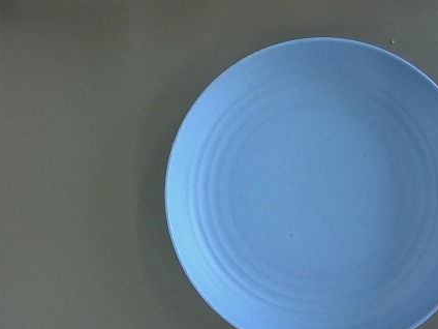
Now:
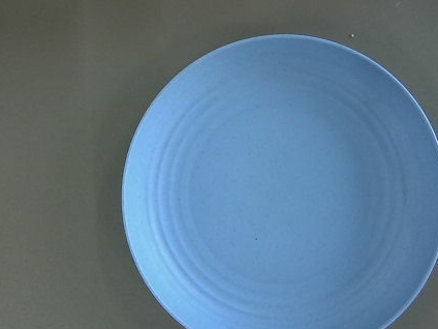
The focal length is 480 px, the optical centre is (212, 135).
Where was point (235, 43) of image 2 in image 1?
[280, 44]
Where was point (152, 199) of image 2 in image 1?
[193, 191]
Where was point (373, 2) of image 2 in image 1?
[414, 10]
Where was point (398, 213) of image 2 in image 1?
[432, 216]
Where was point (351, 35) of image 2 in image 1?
[392, 41]
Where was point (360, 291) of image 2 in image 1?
[391, 290]
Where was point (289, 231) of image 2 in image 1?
[324, 229]
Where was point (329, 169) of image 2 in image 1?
[365, 170]
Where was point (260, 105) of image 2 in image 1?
[301, 105]
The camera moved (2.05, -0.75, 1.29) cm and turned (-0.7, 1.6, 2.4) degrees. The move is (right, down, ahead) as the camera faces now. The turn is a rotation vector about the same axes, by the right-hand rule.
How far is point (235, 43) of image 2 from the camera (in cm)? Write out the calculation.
Same point in image 1: (280, 44)
Lens distortion: small
With the camera's turn undone = (280, 44) rotated by (0.7, -1.6, -2.4) degrees = (263, 36)
Disparity in x = 263 − 235 = 28 px
Pixels from centre = 263 − 212 = 51 px
Depth = (focal length × move right − pixels from centre × move ahead) ÷ disparity = (480 × 2.05 − 51 × 1.29) ÷ 28 = (984 − 65.79) ÷ 28 = 918.21 ÷ 28 = 32.8 cm
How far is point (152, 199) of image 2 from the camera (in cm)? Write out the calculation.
Same point in image 1: (193, 191)
Lens distortion: small
With the camera's turn undone = (193, 191) rotated by (0.7, -1.6, -2.4) degrees = (182, 186)
Disparity in x = 182 − 152 = 30 px
Pixels from centre = 182 − 212 = -30 px
Depth = (focal length × move right − pixels from centre × move ahead) ÷ disparity = (480 × 2.05 − (-30) × 1.29) ÷ 30 = (984 − (-38.7)) ÷ 30 = 1022.7 ÷ 30 = 34.1 cm
